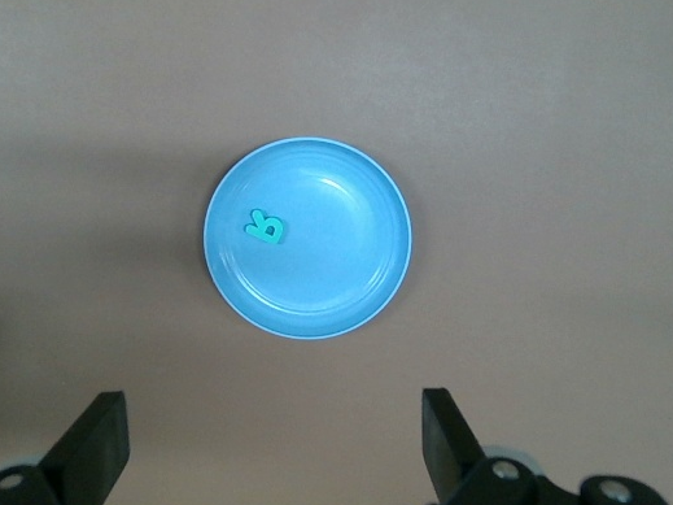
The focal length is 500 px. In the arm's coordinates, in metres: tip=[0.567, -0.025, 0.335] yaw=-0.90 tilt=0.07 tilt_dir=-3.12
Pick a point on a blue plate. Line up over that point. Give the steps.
Blue plate: pixel (307, 238)
Spot straight below the gripper: (307, 217)
Error right in the image ≈ -0.001 m
Error up in the image ≈ -0.020 m
Image right, in the arm's axes = (cos(yaw), sin(yaw)) = (cos(-0.90), sin(-0.90)) = (0.622, -0.783)
Image up, in the arm's axes = (-sin(yaw), cos(yaw)) = (0.783, 0.622)
Move = error right × image right + error up × image up = -0.001 × (0.622, -0.783) + (-0.020) × (0.783, 0.622) = (-0.016, -0.012) m
Goal = tip + move = (0.567, -0.025) + (-0.016, -0.012) = (0.551, -0.037) m
Length of the move = √((-0.016)² + (-0.012)²) = 0.02000 m
Lined up already (within 0.02 m)? 0.02000 ≥ 0.02, so no
